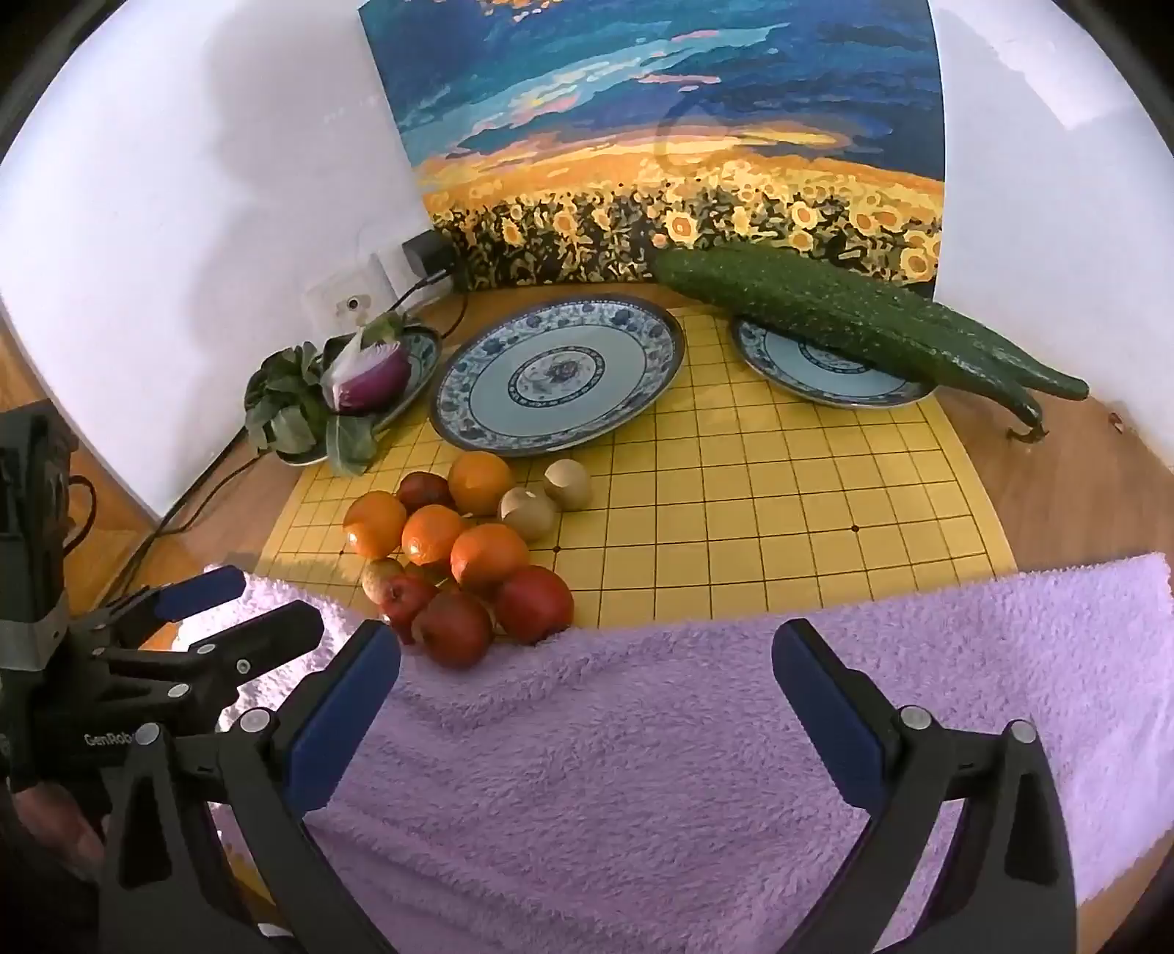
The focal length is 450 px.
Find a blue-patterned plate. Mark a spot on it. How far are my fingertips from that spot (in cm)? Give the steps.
Where the fingertips would meet: at (591, 616), depth ≈ 12.9 cm
Blue-patterned plate: at (552, 379), depth ≈ 30.2 cm
Ahead = object depth - fingertip depth = 30.2 - 12.9 = 17.3 cm
Right of the fingertips ≈ -2.6 cm
Down from the fingertips ≈ -11.4 cm
Straight-line distance = √(ahead² + right² + down²) = √(17.3² + (-2.6)² + (-11.4)²) = 20.9 cm
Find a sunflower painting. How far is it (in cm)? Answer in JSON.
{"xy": [572, 137], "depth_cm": 29.8}
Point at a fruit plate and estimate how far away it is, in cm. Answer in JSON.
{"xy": [821, 376], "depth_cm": 24.6}
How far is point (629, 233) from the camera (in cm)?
35.6
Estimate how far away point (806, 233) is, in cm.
28.5
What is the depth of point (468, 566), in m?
0.188
